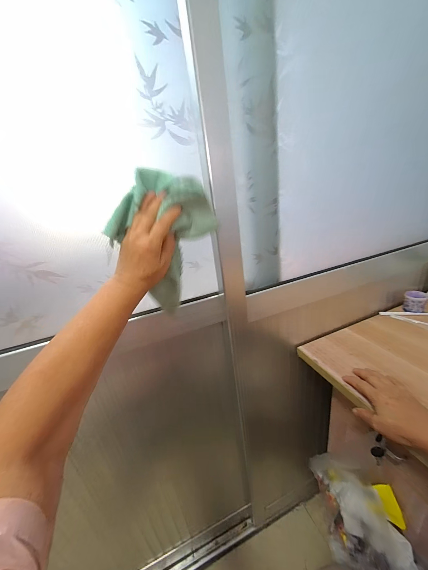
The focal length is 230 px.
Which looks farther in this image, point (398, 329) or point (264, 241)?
point (398, 329)

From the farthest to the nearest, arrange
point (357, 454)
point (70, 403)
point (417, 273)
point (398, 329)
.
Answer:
point (417, 273) > point (398, 329) > point (357, 454) > point (70, 403)

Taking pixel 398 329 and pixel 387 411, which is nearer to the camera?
pixel 387 411

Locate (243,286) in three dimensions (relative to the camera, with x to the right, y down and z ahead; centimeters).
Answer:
(6.1, 0.4, 46.2)

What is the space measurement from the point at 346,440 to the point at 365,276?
467mm

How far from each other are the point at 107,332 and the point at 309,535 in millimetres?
992

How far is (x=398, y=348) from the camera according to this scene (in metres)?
0.514

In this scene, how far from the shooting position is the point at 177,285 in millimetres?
410

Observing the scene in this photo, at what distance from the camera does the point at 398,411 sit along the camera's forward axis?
1.117 ft

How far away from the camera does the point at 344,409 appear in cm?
51.3

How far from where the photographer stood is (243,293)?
1.531ft

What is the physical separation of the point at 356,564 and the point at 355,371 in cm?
39.3

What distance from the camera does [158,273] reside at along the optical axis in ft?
1.178

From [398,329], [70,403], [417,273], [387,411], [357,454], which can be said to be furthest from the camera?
[417,273]

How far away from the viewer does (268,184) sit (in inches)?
17.13

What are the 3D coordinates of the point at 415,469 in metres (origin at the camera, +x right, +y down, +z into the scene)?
(0.353, 0.324, 0.378)

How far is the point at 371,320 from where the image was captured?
617 millimetres

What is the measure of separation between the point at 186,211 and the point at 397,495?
2.192 ft

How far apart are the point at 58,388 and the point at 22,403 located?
2.8 cm

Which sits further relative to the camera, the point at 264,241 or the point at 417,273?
the point at 417,273

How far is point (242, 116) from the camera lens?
38.0 centimetres

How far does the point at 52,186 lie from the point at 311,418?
0.901 m

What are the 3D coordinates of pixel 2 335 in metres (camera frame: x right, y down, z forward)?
(-0.341, 0.083, 0.385)
